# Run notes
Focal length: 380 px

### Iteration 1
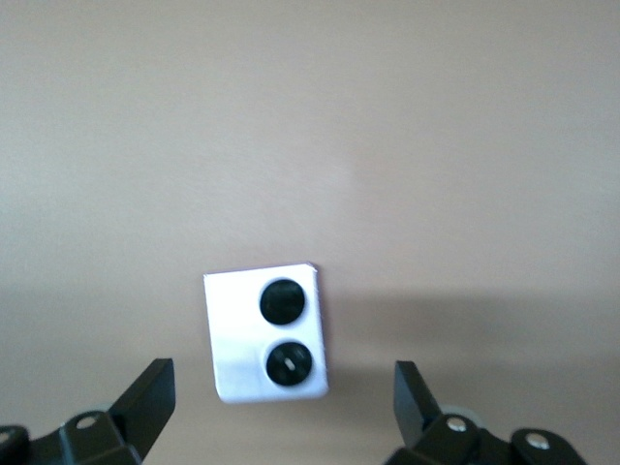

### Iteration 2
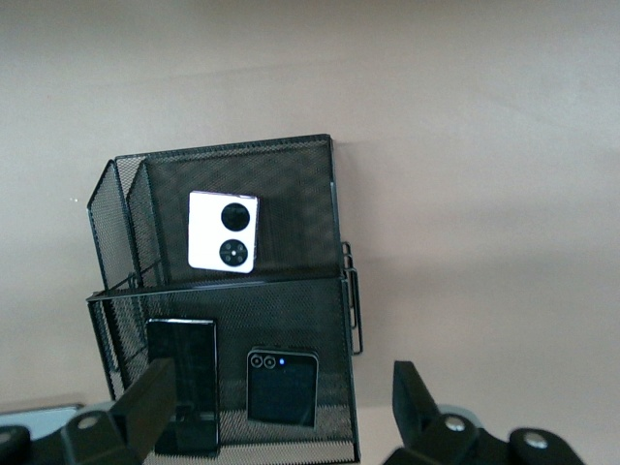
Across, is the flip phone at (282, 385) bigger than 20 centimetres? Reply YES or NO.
NO
